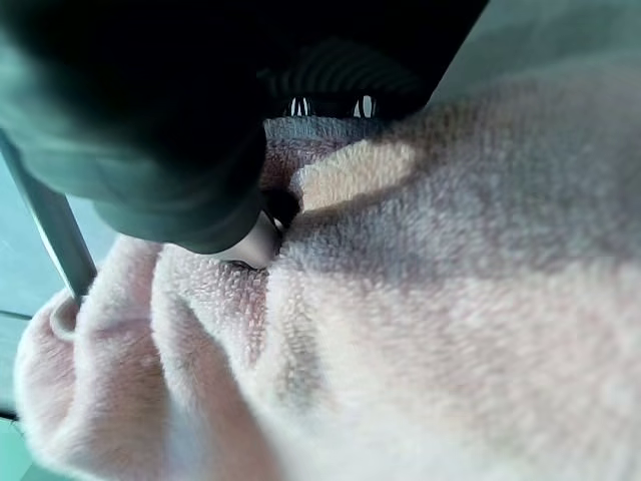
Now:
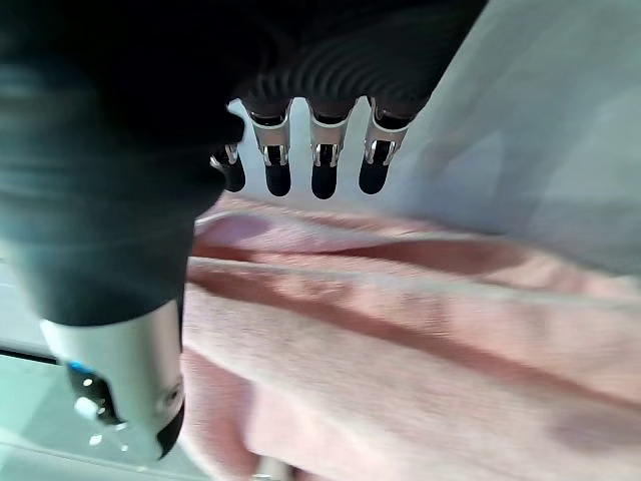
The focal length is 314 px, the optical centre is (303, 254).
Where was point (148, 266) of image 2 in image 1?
on the gripper
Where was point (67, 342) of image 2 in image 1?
moved
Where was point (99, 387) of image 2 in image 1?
on the gripper
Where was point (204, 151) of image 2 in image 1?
on the gripper
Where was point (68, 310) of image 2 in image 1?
on the gripper
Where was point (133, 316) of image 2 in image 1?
on the gripper
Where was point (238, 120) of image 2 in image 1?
on the gripper
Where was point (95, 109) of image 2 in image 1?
on the gripper
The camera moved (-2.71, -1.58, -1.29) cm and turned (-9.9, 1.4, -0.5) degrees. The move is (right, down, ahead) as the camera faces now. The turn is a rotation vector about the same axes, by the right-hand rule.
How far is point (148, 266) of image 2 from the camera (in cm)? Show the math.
Same point in image 1: it moves with the camera, so can't triangulate
Depth by eye ~ 6.5 cm
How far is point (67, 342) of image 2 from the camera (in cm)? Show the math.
Same point in image 1: it moved, so can't triangulate
Depth by eye ~ 6.7 cm
